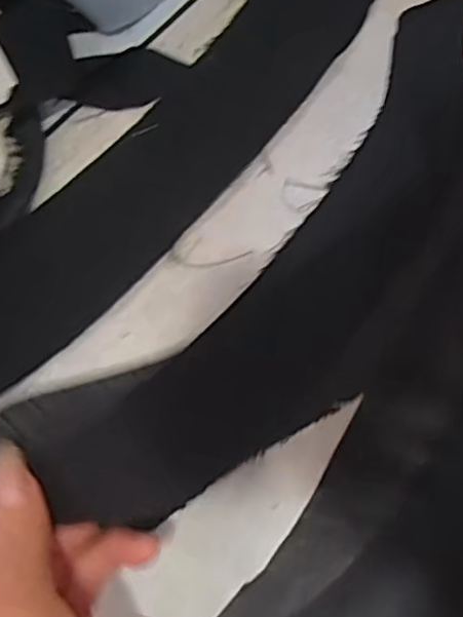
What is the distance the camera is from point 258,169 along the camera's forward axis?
15.22 inches

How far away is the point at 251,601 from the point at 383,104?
286mm

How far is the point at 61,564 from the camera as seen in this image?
10.63 inches

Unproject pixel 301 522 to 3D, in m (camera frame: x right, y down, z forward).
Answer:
(0.035, 0.100, 0.328)

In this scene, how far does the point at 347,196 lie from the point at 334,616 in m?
0.21

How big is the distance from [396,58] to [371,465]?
10.05 inches

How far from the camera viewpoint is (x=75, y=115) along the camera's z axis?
0.41 m

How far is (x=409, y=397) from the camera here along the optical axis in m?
0.34

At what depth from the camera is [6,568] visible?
0.24 meters

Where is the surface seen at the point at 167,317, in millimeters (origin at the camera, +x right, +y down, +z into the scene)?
(-35, 3, 368)

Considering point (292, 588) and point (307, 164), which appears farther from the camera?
point (307, 164)

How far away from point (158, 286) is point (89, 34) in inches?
7.60

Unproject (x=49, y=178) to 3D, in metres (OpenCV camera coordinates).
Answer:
(-0.113, -0.083, 0.403)

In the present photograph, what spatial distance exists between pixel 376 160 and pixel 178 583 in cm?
24.9

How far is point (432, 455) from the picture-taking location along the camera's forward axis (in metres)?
0.33

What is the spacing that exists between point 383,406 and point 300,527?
7.0 cm

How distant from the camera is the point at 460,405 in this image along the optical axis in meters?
0.33

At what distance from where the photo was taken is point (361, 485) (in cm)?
32.7

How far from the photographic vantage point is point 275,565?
325 mm
